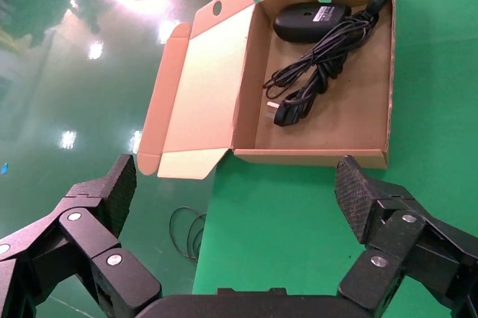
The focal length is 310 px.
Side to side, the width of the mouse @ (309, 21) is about 0.057 metres.
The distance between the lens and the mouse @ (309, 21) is 0.415 metres.
